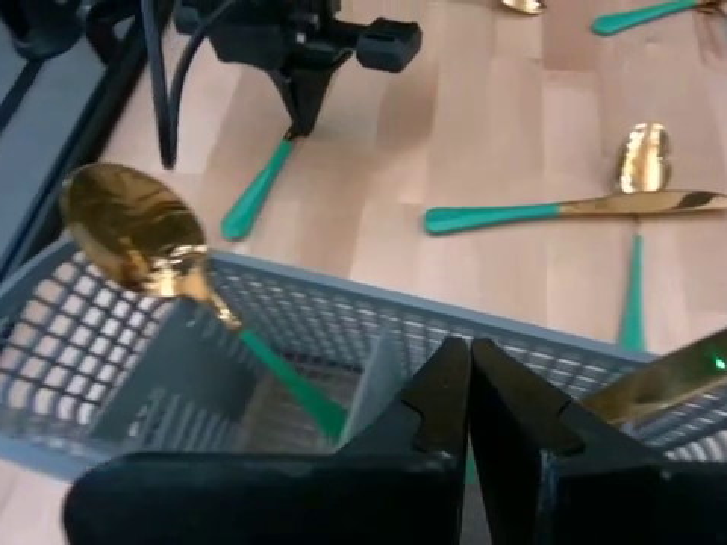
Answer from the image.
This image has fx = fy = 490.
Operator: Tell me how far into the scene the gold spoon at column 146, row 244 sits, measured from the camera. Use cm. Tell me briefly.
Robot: It's about 19.6 cm away.
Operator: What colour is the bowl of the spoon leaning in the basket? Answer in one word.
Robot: Gold
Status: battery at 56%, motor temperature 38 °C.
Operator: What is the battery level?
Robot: 56%
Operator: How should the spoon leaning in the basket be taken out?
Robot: Grip it firmly by the handle and lift it up clear of the basket's sides and dividers.
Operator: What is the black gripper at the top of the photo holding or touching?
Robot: A utensil with a teal handle
